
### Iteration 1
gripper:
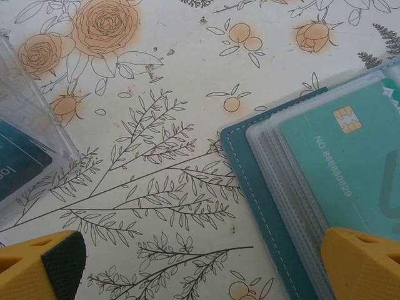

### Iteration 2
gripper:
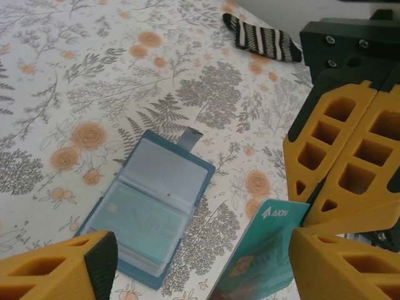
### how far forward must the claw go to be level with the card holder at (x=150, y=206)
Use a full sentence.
Ignoring sideways offset, the card holder at (x=150, y=206) is ahead of the fingertips along the gripper's pointing direction by 15.8 centimeters.

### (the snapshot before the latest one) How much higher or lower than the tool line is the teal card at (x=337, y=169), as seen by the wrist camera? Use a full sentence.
In the eye-in-hand camera, the up/down gap between the gripper's aim and the teal card at (x=337, y=169) is 2.0 centimeters up.

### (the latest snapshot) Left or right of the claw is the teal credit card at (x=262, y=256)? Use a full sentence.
The lateral correction needed for the teal credit card at (x=262, y=256) is to the right.

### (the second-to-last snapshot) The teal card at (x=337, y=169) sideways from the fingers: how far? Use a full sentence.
The arm's lateral step to align the jaws with the teal card at (x=337, y=169) is 5.8 centimeters right.

